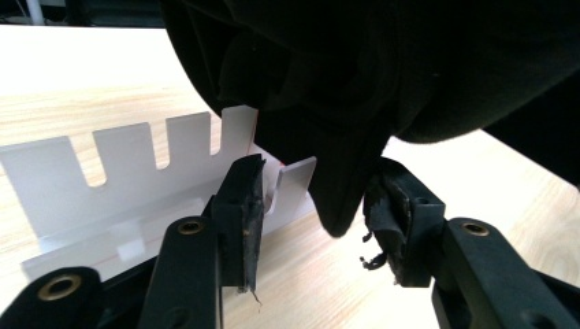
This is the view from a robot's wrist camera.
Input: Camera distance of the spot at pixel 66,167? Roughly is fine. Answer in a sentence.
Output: That's 15cm.
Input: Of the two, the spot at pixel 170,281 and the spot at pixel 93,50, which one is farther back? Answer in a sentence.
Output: The more distant is the spot at pixel 93,50.
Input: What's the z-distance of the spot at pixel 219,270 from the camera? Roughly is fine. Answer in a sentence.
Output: It's roughly 6cm from the lens.
